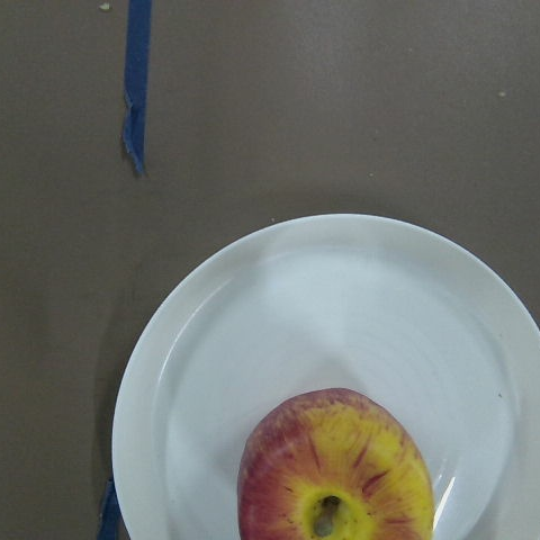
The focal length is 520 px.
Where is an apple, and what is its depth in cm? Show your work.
Pixel: (332, 469)
Edge pixels: (241, 464), (424, 464)
Size in pixels = 424 - 241 = 183 px
Real size ≈ 6.0 cm
Depth = focal length · real size / size in pixels = 520 · 6.0 / 183 = 17.0 cm
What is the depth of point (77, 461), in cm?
22.1
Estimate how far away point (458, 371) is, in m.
0.223
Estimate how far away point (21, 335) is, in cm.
21.9
